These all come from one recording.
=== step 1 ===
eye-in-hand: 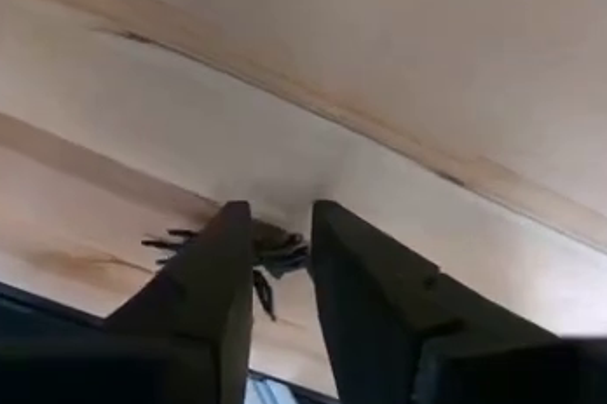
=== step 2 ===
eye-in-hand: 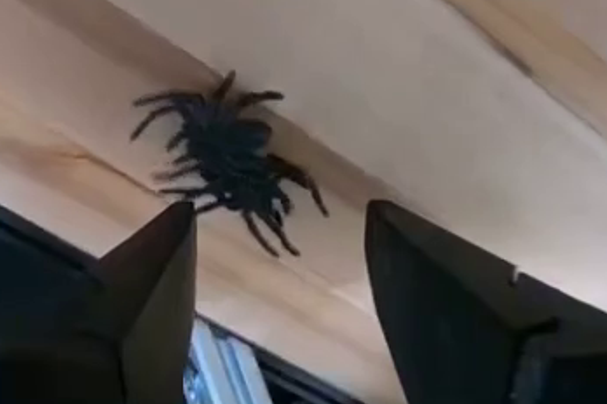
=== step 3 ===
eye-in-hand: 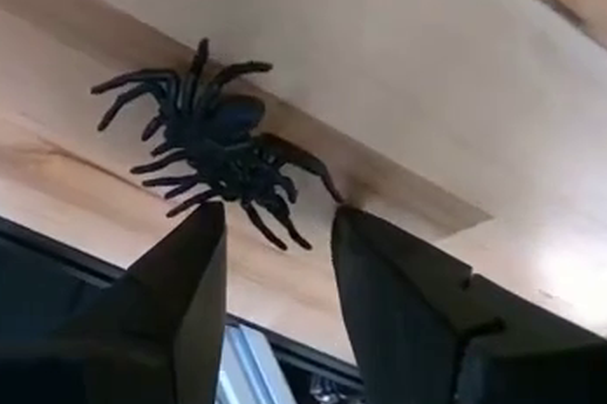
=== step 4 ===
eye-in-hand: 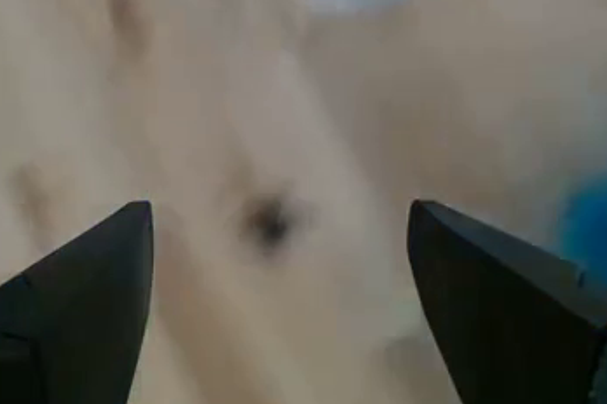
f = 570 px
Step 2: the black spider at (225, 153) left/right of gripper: left
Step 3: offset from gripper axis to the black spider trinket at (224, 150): left by 1.3 cm; up by 1.8 cm
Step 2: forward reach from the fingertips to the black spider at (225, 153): 0.8 cm
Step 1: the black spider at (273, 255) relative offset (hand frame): left by 0.2 cm; down by 1.7 cm; forward by 1.5 cm
